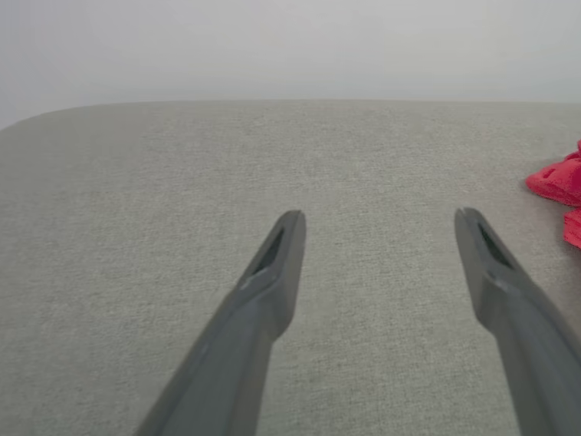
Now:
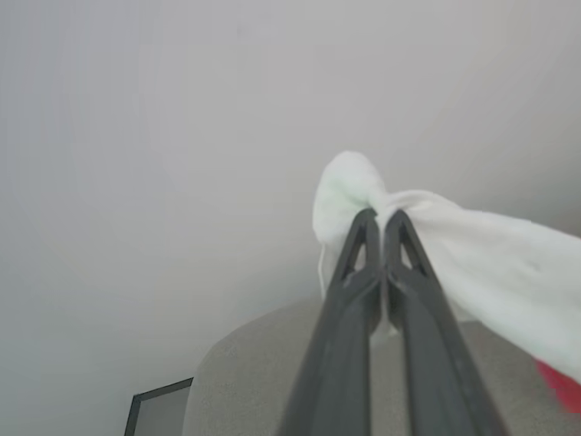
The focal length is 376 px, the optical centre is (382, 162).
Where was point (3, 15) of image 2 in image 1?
out of view
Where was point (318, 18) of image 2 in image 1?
out of view
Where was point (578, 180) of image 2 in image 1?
[505, 59]
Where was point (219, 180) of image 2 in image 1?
out of view
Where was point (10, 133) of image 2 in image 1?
out of view
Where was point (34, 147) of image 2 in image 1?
out of view
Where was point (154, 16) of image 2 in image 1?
out of view
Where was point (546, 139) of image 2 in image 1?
out of view
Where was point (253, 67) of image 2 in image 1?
out of view
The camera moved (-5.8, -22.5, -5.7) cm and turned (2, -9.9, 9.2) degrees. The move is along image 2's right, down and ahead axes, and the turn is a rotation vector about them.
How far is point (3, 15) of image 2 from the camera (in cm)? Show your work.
In image 1: out of view, so can't triangulate
Depth ≈ 34.6 cm
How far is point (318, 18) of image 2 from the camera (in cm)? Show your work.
In image 1: out of view, so can't triangulate
Depth ≈ 41.3 cm
